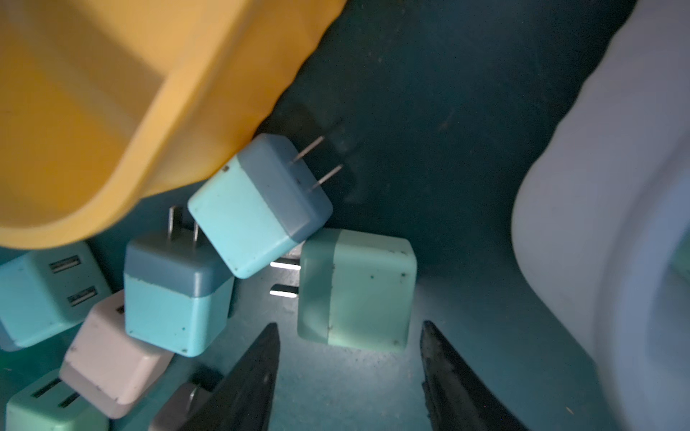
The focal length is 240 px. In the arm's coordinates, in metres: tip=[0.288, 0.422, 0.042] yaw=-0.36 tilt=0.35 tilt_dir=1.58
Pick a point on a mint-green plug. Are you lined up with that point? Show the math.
Mint-green plug: pixel (356, 291)
Spot straight below the gripper: (357, 342)
Gap right in the picture: about 0.000 m
Gap up in the picture: about 0.020 m
Picture right, in the arm's axes = (cos(yaw), sin(yaw)) = (cos(-0.36), sin(-0.36)) = (0.936, -0.352)
Picture up, in the arm's axes = (-sin(yaw), cos(yaw)) = (0.352, 0.936)
Move = gap right * picture right + gap up * picture up = 0.000 * (0.936, -0.352) + 0.020 * (0.352, 0.936) = (0.007, 0.019) m
New position = tip + move = (0.288, 0.422) + (0.007, 0.019) = (0.295, 0.441) m
Length of the move = sqrt(0.007^2 + 0.019^2) = 0.02025 m
Lined up (within 0.02 m)? 0.02025 >= 0.02, so no
